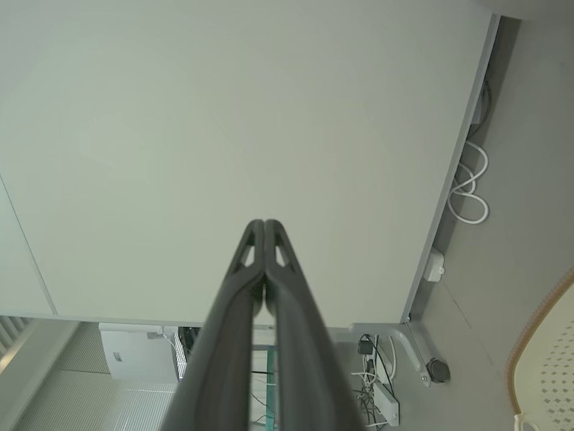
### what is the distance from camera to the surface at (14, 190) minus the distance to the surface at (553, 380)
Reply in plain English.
The depth of the surface at (14, 190) minus the depth of the surface at (553, 380) comes out to 27.5 centimeters.

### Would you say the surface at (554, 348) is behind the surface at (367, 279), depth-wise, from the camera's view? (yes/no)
No.

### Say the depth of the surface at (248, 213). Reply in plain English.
The depth at the surface at (248, 213) is 78.0 centimeters.

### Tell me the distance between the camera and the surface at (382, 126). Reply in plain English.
The depth of the surface at (382, 126) is 68.6 centimeters.

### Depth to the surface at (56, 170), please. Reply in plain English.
From the lens, the surface at (56, 170) is about 69.1 centimeters away.

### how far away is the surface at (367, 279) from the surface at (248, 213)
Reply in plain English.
Measured in 3D, the distance from the surface at (248, 213) to the surface at (367, 279) is 42.4 centimeters.

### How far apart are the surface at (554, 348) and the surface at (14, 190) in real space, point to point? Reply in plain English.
The segment joining the surface at (554, 348) and the surface at (14, 190) has a length of 117.2 centimeters.

